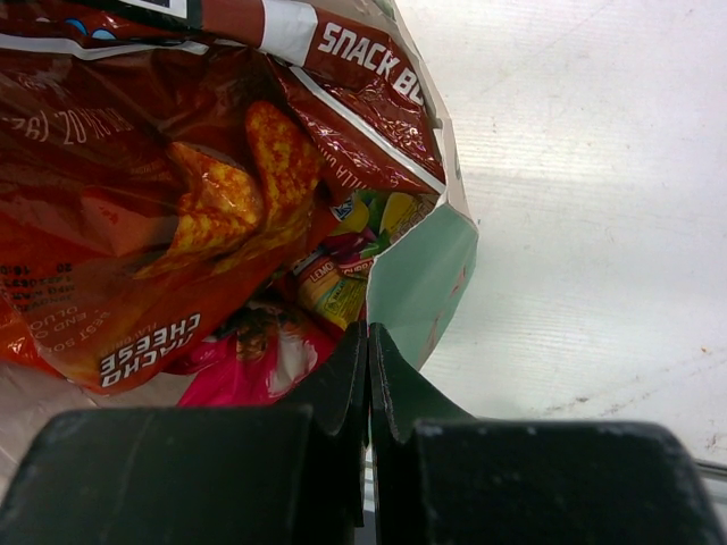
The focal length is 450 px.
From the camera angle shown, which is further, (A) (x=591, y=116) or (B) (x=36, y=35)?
(A) (x=591, y=116)

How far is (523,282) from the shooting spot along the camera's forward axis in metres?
0.360

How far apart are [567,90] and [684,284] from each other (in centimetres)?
17.3

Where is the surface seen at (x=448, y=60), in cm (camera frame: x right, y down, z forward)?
(6.0, -17.5, 35.4)

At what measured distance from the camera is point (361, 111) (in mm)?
136

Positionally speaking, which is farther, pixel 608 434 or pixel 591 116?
pixel 591 116

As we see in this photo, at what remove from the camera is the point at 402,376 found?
0.097 meters

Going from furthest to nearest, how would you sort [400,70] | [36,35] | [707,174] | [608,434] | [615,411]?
[615,411] > [707,174] > [400,70] > [36,35] > [608,434]

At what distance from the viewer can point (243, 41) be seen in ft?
0.370

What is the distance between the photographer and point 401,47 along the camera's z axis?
0.437 feet

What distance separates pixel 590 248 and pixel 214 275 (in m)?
0.303

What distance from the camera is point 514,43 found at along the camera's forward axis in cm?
34.4

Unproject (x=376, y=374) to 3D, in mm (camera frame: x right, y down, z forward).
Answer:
(1, 21, 98)

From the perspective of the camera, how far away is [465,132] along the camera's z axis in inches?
14.07

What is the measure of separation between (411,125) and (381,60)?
0.068 ft

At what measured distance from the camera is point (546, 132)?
13.59 inches
